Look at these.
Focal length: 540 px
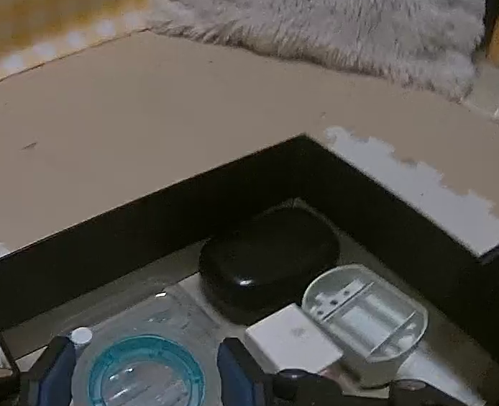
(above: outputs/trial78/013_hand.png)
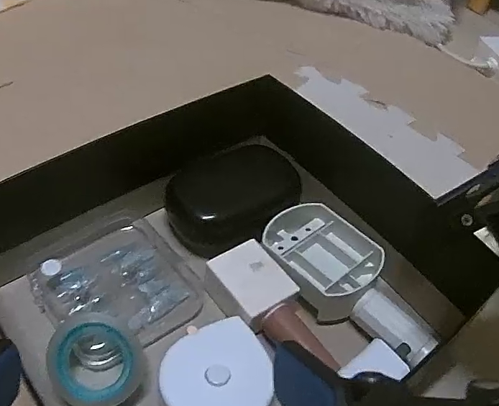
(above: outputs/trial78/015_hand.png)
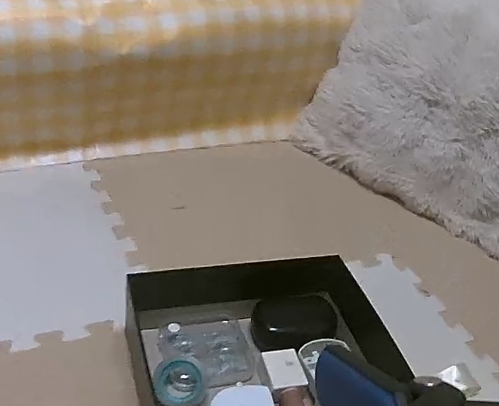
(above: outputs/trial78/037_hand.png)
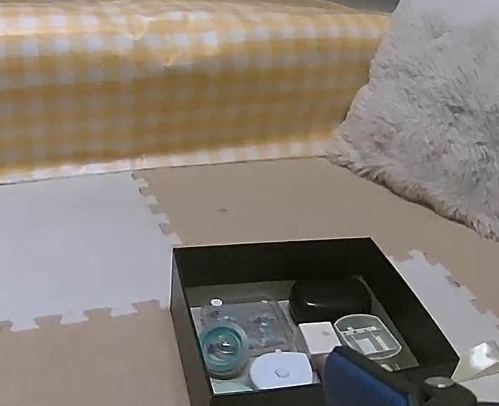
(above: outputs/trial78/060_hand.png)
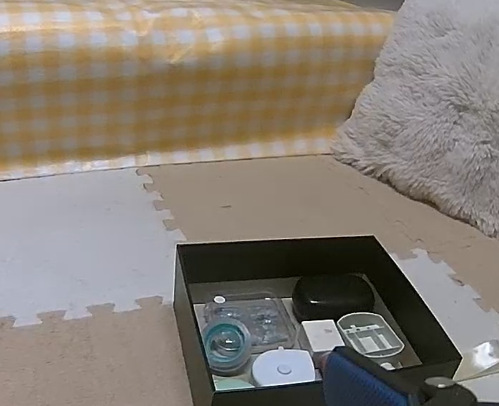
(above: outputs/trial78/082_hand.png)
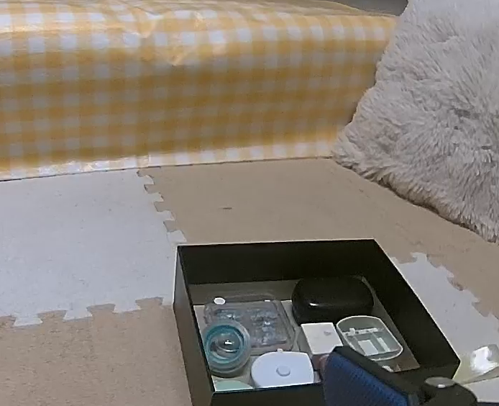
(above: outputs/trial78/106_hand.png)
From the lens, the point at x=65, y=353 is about 0.424 meters away.
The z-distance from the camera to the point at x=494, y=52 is 0.665 meters.
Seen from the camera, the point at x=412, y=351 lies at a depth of 0.445 meters.
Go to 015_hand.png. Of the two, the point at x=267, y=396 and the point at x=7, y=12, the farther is the point at x=7, y=12.
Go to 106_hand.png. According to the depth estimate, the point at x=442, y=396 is 0.092 meters from the camera.
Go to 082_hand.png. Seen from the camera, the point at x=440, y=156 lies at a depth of 0.711 meters.
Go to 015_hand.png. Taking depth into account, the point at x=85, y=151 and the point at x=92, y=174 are 0.016 meters apart.
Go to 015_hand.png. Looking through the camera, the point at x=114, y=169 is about 0.270 meters away.
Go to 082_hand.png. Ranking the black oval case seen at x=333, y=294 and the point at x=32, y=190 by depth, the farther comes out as the point at x=32, y=190.
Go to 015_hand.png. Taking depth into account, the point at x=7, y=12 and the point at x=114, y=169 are 0.325 meters apart.
